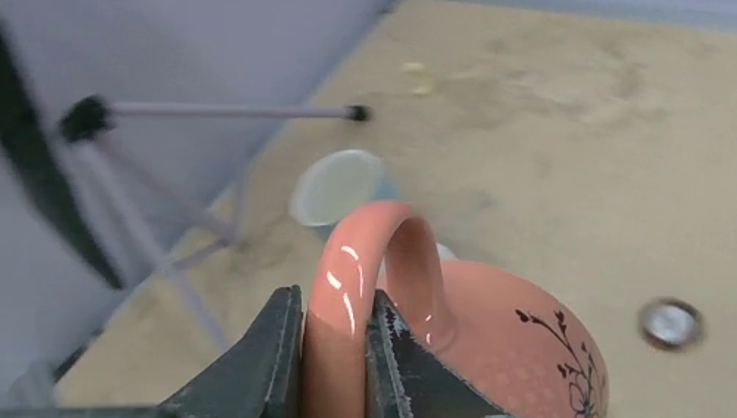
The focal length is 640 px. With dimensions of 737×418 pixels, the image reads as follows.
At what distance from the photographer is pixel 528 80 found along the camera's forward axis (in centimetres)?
68.0

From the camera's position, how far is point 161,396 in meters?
0.66

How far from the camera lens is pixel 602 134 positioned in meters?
0.59

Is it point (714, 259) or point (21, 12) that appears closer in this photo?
point (714, 259)

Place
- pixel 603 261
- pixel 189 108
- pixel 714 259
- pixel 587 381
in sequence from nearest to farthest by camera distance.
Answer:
pixel 587 381, pixel 714 259, pixel 603 261, pixel 189 108

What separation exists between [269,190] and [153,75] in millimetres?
205

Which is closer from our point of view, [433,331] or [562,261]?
[433,331]

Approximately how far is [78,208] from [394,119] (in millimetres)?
519

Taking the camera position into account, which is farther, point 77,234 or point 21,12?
point 21,12

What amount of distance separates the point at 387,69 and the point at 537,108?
24.1cm

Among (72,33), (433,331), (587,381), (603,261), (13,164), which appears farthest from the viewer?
(72,33)

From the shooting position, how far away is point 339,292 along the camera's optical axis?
4.96 inches

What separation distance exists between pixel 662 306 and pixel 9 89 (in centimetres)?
42.8

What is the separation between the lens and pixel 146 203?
823 mm

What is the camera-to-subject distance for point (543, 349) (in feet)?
0.63

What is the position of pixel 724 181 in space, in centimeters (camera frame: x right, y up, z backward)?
(27.2, 2.1, -49.9)

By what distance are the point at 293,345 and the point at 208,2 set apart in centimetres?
77.9

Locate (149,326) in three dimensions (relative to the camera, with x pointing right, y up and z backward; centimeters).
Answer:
(-26.2, -13.9, -74.7)

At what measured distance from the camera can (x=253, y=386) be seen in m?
0.09

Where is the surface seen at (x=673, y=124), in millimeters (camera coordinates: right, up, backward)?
(259, 72, -555)

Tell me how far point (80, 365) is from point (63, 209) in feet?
1.93

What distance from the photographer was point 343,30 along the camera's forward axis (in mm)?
940

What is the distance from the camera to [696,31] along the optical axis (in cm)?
60.8
